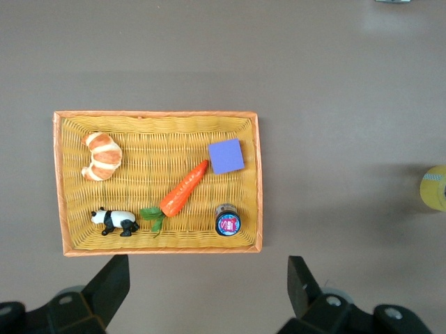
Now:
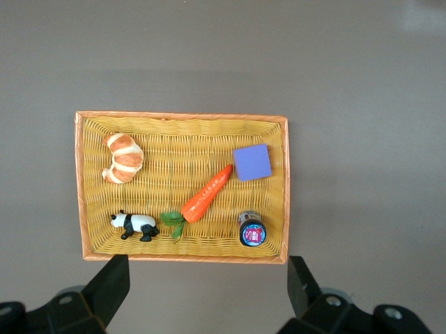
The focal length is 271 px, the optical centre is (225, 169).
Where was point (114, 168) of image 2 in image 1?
[93, 165]
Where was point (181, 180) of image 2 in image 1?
[159, 176]
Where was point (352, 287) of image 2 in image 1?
[326, 273]
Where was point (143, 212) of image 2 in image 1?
[123, 208]
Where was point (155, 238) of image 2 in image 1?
[135, 233]
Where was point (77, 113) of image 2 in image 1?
[55, 113]
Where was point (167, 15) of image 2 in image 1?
[142, 20]
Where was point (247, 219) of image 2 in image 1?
[222, 210]
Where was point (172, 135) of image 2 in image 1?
[149, 133]
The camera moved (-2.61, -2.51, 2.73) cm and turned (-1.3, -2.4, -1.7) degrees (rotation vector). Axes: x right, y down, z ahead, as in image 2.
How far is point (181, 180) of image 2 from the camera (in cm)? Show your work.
Match in image 1: (159, 176)
Lens distortion: small
Without the rotation = (159, 176) rotated by (1.3, 2.4, 1.7) degrees = (171, 168)
Disparity in y = 168 - 180 = -12 px
Pixels from centre = 168 - 169 = -1 px
Depth = (focal length * move down - pixels from centre * move ahead) / disparity = (271 * (-2.51) - (-1) * 2.73) / (-12) = (-680.21 - (-2.73)) / (-12) = -677.48 / (-12) = 56.5 cm
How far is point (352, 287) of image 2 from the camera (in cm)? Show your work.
Match in image 1: (326, 273)
Lens distortion: small
Without the rotation = (326, 273) rotated by (1.3, 2.4, 1.7) degrees = (335, 271)
Disparity in x = 335 - 352 = -17 px
Pixels from centre = 335 - 225 = 110 px
Depth = (focal length * move right - pixels from centre * move ahead) / disparity = (271 * (-2.61) - 110 * 2.73) / (-17) = (-707.31 - 300.3) / (-17) = -1007.61 / (-17) = 59.3 cm
